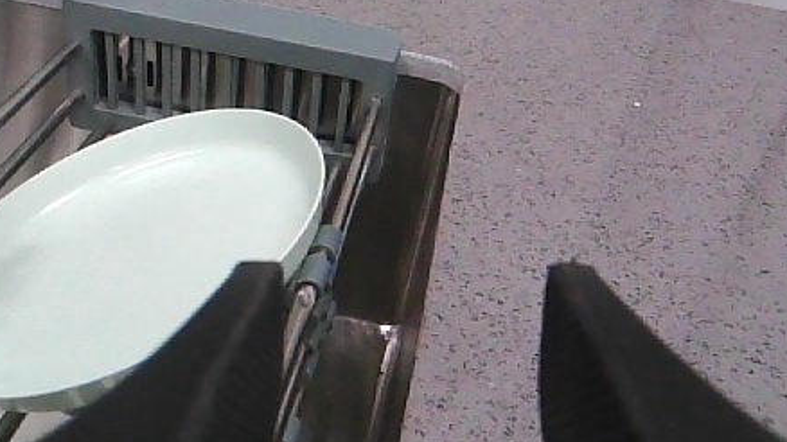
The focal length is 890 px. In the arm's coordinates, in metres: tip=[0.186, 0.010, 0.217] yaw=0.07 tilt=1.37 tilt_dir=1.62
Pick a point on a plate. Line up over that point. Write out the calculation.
Plate: at (117, 243)
Going straight down, the gripper lands: below the picture
Error right in the picture ≈ -0.111 m
Error up in the picture ≈ 0.232 m
Picture right, in the arm's axes = (cos(yaw), sin(yaw)) = (cos(0.07), sin(0.07)) = (0.998, 0.070)
Picture up, in the arm's axes = (-sin(yaw), cos(yaw)) = (-0.070, 0.998)
Move = error right × picture right + error up × picture up = -0.111 × (0.998, 0.070) + 0.232 × (-0.070, 0.998) = (-0.127, 0.224) m
Goal = tip + move = (0.186, 0.010) + (-0.127, 0.224) = (0.059, 0.234) m
Length of the move = √((-0.127)² + 0.224²) = 0.257 m
Lined up to begin with (within 0.02 m)? 0.257 ≥ 0.02, so no
